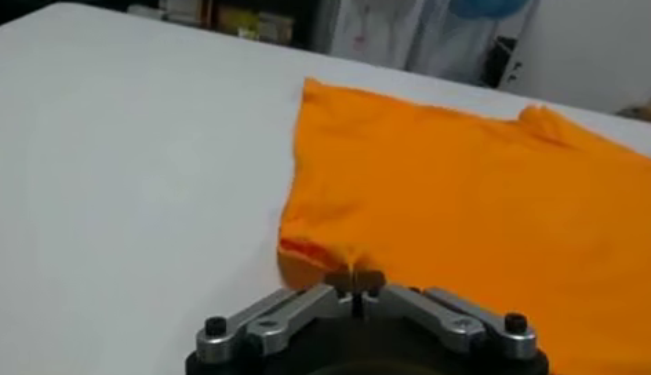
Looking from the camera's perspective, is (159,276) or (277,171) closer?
(159,276)

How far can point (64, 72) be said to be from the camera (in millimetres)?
481

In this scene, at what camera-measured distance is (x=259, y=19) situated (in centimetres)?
186.7

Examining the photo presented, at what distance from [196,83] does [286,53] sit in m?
0.199

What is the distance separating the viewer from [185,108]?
47.4 cm

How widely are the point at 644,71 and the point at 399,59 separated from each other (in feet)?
4.461

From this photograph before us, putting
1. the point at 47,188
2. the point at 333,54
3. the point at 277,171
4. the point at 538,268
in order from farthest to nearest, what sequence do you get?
the point at 333,54 → the point at 277,171 → the point at 538,268 → the point at 47,188

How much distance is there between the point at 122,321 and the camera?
0.253 m

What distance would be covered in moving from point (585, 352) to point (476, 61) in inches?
79.74

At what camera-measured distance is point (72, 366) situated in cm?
22.6

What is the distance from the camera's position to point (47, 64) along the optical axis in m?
0.488

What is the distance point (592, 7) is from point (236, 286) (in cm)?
231.0

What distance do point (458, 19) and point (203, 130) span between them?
1870 millimetres

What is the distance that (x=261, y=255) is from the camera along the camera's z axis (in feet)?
1.048

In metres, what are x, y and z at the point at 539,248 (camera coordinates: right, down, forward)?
(0.185, 0.053, 0.391)

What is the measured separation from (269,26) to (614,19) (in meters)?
1.586

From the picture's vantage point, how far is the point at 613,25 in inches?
80.74

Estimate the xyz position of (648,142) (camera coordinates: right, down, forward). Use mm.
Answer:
(516, -72, 710)

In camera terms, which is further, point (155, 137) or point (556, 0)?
point (556, 0)

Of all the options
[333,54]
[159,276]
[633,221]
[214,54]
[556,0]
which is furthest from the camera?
[556,0]

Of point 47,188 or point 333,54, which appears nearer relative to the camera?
point 47,188

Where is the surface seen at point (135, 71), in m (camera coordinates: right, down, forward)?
(-0.222, -0.136, 0.523)

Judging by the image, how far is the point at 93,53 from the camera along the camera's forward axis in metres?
0.537
